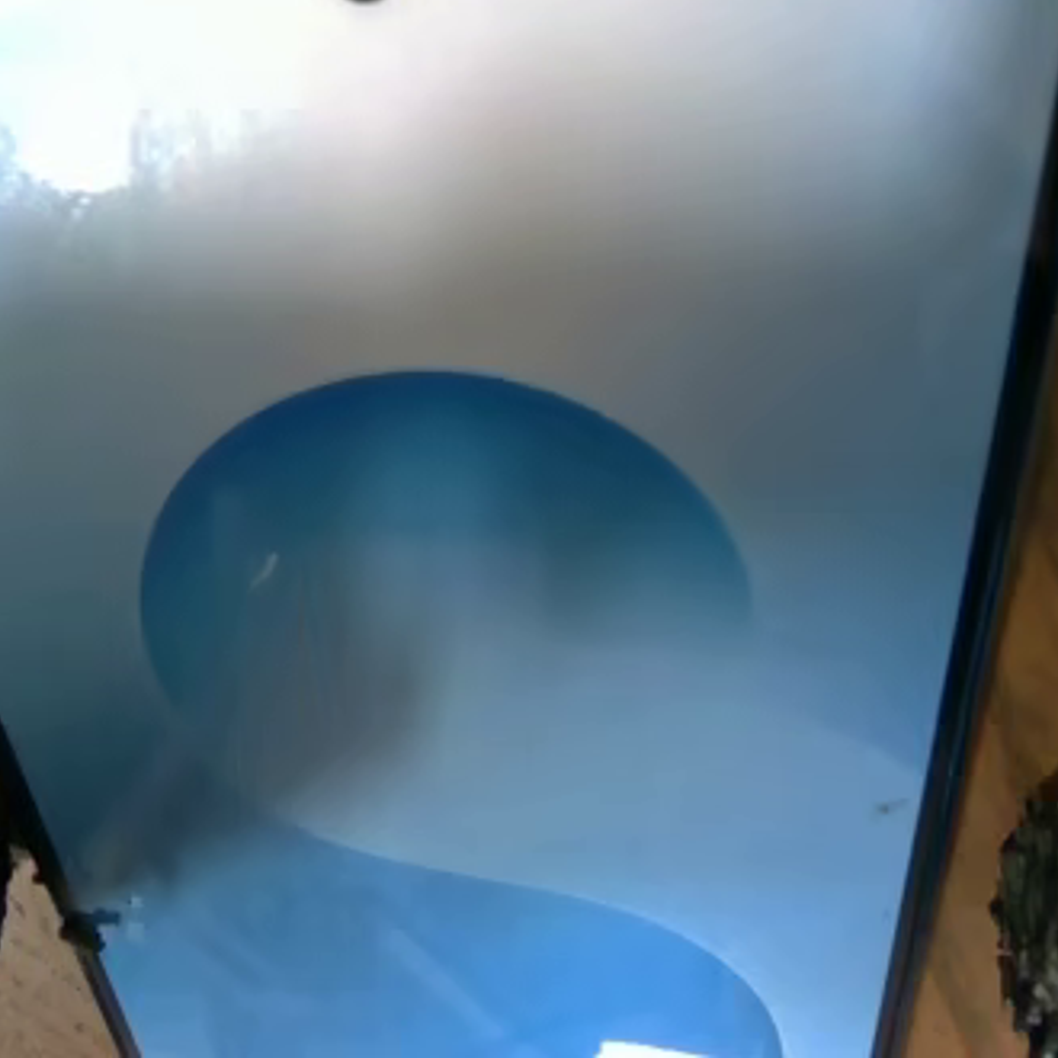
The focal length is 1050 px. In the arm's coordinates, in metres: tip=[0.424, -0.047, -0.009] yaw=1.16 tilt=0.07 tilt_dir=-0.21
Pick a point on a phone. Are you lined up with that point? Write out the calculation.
Phone: pixel (428, 261)
Spot straight below the gripper: (500, 851)
Offset right in the image: about -0.005 m
Offset up in the image: about 0.056 m
Image right, in the arm's axes = (cos(yaw), sin(yaw)) = (cos(1.16), sin(1.16)) = (0.399, 0.917)
Image up, in the arm's axes = (-sin(yaw), cos(yaw)) = (-0.917, 0.399)
Move = offset right * image right + offset up * image up = -0.005 * (0.399, 0.917) + 0.056 * (-0.917, 0.399) = (-0.053, 0.018) m
Target = tip + move = (0.424, -0.047) + (-0.053, 0.018) = (0.371, -0.029) m
Distance to move = sqrt((-0.053)^2 + 0.018^2) = 0.056 m
Lined up (within 0.02 m)? 0.056 >= 0.02, so no
